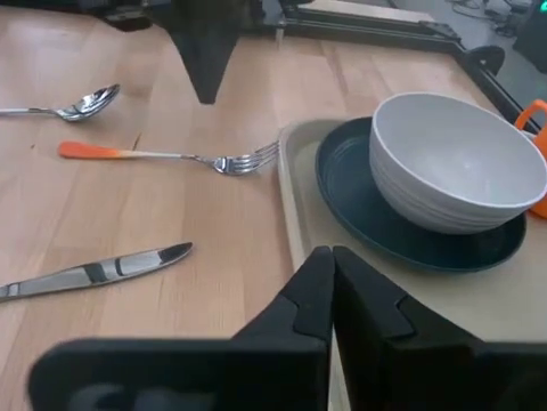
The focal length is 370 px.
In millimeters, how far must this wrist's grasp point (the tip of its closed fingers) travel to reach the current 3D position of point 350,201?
229

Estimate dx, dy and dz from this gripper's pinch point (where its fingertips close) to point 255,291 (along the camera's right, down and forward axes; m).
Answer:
(-0.031, 0.046, 0.168)

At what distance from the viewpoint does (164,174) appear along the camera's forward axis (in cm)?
34.8

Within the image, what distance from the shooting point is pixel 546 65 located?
283.1 cm

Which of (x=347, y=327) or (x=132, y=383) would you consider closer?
(x=132, y=383)

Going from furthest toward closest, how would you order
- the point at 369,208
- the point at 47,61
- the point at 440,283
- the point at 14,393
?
the point at 47,61 > the point at 369,208 > the point at 440,283 > the point at 14,393

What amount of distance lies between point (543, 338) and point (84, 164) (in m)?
0.411

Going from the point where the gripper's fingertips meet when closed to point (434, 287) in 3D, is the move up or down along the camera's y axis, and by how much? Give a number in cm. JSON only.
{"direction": "down", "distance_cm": 4.8}

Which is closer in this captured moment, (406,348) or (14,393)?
(406,348)

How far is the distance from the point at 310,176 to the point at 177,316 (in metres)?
0.182

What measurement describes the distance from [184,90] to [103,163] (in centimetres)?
14.7

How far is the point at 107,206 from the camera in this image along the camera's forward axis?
31.5 cm

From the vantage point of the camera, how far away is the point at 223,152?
0.379 m

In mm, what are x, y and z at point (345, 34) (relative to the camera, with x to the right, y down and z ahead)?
(119, -280, 595)

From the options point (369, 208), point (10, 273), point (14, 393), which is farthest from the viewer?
point (369, 208)

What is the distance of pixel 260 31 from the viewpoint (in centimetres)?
57.0

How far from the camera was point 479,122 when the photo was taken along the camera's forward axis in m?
0.338

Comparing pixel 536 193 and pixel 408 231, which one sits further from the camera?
pixel 408 231

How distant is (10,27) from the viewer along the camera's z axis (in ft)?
1.617

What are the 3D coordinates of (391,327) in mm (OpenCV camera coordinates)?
(20, 20, 60)

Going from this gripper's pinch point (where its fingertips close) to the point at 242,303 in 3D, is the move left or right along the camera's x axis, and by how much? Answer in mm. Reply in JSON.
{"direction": "left", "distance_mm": 40}

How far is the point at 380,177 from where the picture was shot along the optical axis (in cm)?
29.7

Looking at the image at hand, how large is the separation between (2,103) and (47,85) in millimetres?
49

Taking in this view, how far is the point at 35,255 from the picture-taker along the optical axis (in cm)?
27.7

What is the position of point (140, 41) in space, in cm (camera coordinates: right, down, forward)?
(-18.0, -22.4, 51.3)

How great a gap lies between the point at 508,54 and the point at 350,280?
3749 millimetres

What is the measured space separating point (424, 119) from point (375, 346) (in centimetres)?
33.1
